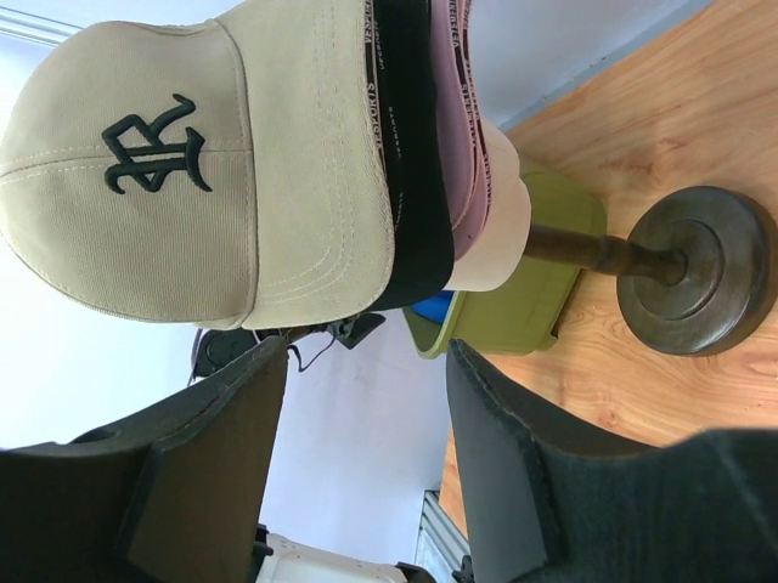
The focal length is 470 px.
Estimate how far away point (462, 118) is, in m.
0.19
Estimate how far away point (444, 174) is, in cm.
20.7
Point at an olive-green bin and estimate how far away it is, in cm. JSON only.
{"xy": [512, 318], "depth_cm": 58.2}
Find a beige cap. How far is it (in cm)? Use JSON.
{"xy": [192, 173], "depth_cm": 20.5}
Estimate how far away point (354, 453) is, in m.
0.92
